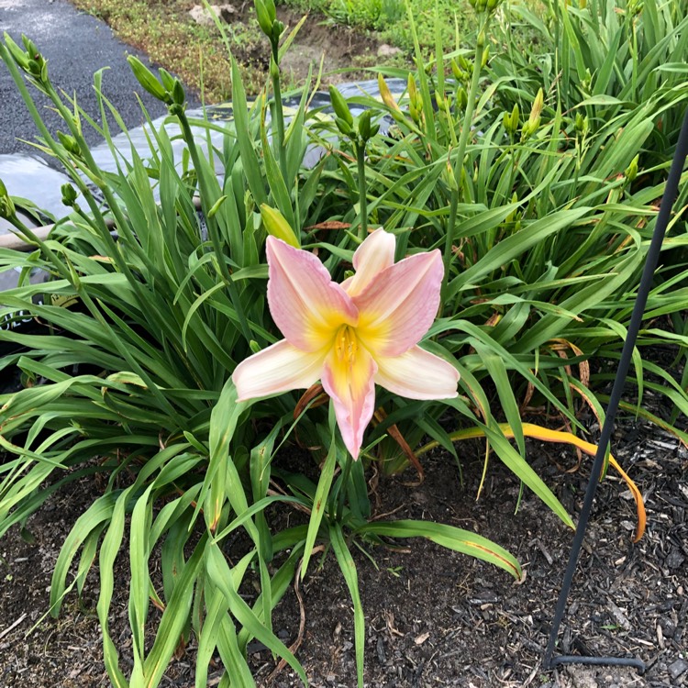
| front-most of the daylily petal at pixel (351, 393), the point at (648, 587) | daylily petal at pixel (351, 393) |
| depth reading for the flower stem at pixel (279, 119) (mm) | 815 |
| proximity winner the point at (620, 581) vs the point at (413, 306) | point at (413, 306) |
